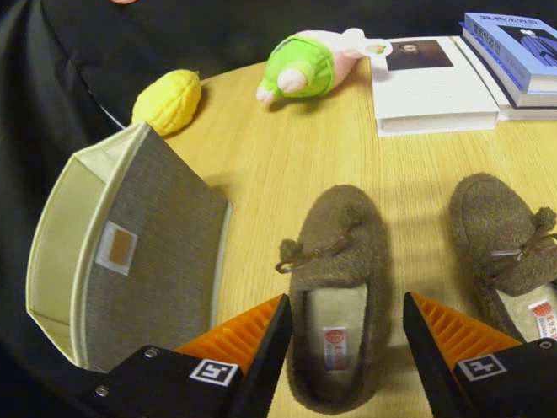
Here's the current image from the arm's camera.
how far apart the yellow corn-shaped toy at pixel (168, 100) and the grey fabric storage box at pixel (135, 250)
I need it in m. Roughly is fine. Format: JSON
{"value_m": 0.39}
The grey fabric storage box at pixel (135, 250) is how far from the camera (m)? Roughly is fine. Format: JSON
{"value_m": 0.21}
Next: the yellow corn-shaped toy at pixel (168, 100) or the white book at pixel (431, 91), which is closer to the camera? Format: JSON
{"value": "white book"}
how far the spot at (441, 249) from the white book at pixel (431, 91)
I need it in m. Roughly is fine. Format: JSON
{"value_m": 0.24}
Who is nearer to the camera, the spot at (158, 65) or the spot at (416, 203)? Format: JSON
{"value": "spot at (416, 203)"}
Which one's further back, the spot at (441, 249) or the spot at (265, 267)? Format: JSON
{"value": "spot at (265, 267)"}
